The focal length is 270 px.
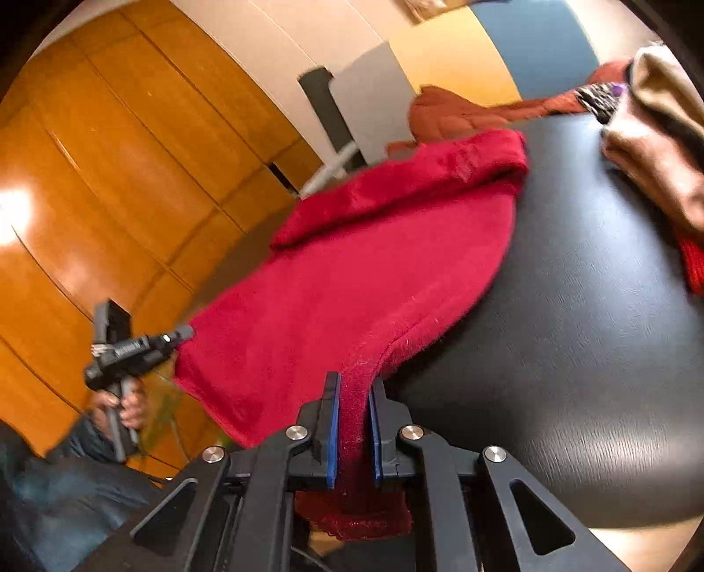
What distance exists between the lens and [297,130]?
1.428 metres

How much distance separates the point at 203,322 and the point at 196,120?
4.211ft

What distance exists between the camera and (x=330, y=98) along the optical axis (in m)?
1.038

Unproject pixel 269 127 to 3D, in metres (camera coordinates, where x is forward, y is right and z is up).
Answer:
(1.281, -0.477, 1.056)

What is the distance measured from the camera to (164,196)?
909 millimetres

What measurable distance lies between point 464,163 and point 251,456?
13.08 inches

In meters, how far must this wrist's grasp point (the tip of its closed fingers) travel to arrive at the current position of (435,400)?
0.063

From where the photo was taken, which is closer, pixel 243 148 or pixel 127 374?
pixel 127 374

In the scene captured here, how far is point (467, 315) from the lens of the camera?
7.22 inches

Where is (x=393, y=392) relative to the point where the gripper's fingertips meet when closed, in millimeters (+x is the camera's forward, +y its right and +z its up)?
(50, 28, -22)

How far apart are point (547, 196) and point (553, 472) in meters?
0.242

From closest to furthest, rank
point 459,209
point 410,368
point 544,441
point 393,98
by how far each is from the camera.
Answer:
point 544,441 < point 410,368 < point 459,209 < point 393,98

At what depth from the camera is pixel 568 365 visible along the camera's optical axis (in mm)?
114

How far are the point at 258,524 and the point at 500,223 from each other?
25.4cm

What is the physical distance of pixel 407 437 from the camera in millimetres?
73

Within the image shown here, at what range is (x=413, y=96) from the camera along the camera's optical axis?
774 mm

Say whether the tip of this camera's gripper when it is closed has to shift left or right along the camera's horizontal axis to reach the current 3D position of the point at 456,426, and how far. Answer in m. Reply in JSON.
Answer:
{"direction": "right", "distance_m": 0.060}

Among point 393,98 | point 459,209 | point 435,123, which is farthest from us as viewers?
point 393,98

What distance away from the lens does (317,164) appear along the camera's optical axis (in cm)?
154.9

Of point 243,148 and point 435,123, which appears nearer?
point 435,123

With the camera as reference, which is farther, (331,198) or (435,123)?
(435,123)

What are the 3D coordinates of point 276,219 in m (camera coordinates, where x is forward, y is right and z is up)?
(0.802, -0.235, 0.279)

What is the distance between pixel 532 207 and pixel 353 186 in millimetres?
261

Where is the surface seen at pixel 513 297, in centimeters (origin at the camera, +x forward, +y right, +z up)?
(16.6, 11.5, 0.7)

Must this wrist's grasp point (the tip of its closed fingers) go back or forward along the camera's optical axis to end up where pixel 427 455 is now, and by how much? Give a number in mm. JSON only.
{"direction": "back", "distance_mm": 65}

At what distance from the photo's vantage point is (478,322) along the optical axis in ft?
0.572

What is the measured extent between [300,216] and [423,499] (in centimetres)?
44.2
